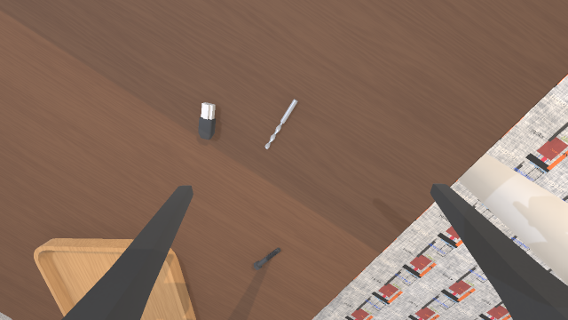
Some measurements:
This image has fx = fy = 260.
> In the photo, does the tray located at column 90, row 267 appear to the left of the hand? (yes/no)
yes
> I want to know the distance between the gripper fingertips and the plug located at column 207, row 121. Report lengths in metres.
Around 0.186 metres to the plug located at column 207, row 121.
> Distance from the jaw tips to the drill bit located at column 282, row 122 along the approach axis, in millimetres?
153 millimetres from the fingertips.
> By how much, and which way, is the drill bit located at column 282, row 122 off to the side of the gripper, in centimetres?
Looks like 1.5 centimetres to the left.
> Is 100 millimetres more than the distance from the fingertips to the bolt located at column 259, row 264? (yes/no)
no
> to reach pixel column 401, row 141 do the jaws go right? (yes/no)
yes
